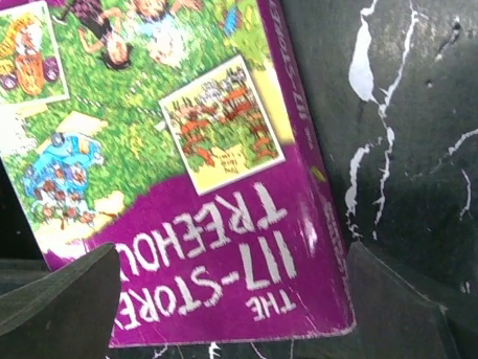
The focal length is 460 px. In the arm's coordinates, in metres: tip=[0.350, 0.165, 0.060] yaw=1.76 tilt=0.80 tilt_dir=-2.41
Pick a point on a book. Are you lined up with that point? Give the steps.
Book: pixel (118, 35)
Spot straight below the gripper: (244, 230)
Gap right in the image ≈ -0.050 m
Gap up in the image ≈ 0.071 m
Image right, in the arm's axes = (cos(yaw), sin(yaw)) = (cos(1.76), sin(1.76)) = (-0.188, 0.982)
Image up, in the arm's axes = (-sin(yaw), cos(yaw)) = (-0.982, -0.188)
Move = gap right * image right + gap up * image up = -0.050 * (-0.188, 0.982) + 0.071 * (-0.982, -0.188) = (-0.060, -0.062) m
Goal = tip + move = (0.350, 0.165) + (-0.060, -0.062) = (0.290, 0.103) m
Length of the move = sqrt((-0.060)^2 + (-0.062)^2) = 0.086 m
Lined up (within 0.02 m)? 0.086 >= 0.02, so no
